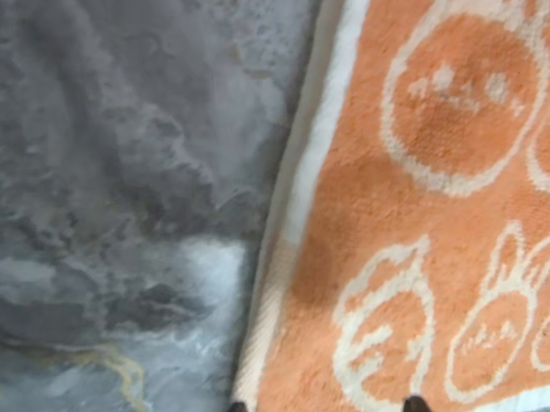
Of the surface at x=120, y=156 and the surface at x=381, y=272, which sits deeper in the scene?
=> The surface at x=381, y=272.
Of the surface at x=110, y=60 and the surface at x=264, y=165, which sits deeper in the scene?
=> The surface at x=264, y=165.
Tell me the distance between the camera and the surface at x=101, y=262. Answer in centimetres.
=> 9.9 cm.
